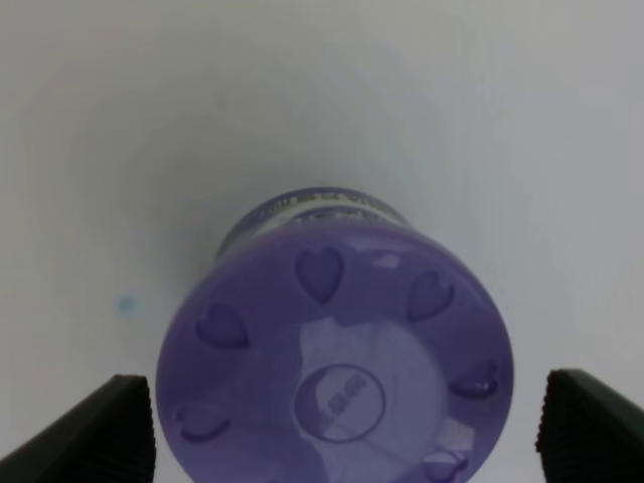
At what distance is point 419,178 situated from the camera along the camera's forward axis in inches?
6.42

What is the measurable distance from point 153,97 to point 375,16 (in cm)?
5.8

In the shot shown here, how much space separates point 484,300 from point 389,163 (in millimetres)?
58

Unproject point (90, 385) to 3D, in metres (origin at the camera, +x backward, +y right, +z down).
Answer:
(-0.175, -0.067, 0.040)

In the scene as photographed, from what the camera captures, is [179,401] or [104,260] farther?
[104,260]

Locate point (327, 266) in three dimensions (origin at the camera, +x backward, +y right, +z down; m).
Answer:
(-0.110, 0.000, 0.004)

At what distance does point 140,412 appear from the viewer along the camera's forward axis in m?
0.116

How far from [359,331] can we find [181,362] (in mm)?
34

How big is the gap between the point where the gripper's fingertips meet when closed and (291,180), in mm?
61

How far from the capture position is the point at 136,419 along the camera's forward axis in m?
0.114

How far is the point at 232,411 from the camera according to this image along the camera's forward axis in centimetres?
11.8

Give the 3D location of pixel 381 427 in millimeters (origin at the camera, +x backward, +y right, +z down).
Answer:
(-121, 11, 36)

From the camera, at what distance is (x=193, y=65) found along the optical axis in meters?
0.149

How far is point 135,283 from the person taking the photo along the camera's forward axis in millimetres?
166

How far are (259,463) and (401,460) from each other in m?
0.029

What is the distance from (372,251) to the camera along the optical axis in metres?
0.109

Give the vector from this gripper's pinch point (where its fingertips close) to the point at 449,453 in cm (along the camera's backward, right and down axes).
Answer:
(-0.1, 2.1, 1.2)

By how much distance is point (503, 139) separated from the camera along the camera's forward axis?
161 mm

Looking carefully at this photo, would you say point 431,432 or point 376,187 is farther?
point 376,187

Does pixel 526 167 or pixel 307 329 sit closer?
pixel 307 329

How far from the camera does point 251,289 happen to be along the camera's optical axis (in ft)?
0.362

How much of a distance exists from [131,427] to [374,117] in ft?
0.305

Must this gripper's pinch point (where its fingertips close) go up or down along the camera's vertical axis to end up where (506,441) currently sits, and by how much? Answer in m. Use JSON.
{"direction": "down", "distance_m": 0.031}

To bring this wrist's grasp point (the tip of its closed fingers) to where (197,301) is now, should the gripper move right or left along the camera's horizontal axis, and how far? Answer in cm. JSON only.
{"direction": "left", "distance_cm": 2.7}

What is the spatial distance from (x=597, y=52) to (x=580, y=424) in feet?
0.319
